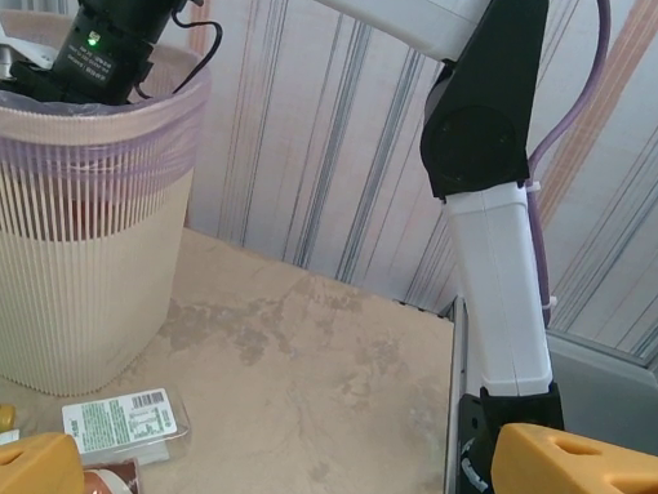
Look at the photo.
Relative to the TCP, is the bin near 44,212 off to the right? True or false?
false
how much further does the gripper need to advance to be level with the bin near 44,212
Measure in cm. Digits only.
27.5
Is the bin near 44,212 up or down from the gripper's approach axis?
down
